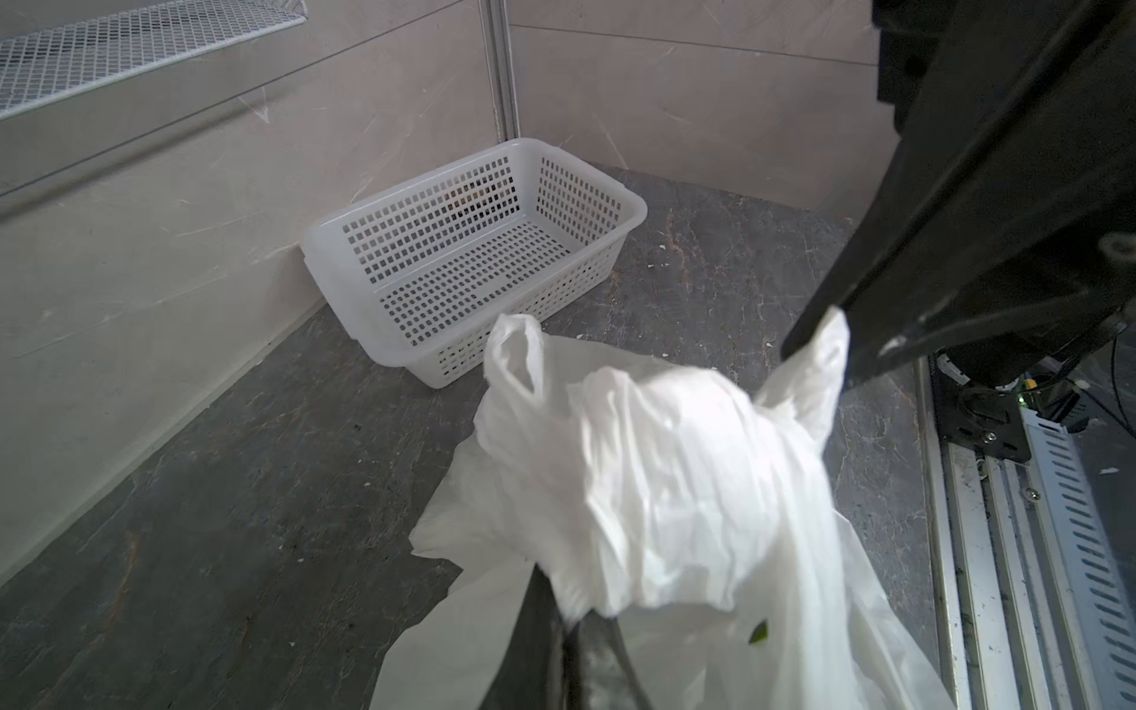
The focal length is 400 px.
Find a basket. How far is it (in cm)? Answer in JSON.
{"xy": [499, 235], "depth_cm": 61.5}
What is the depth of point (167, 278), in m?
0.399
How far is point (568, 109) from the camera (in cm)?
75.5
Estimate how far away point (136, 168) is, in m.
0.357
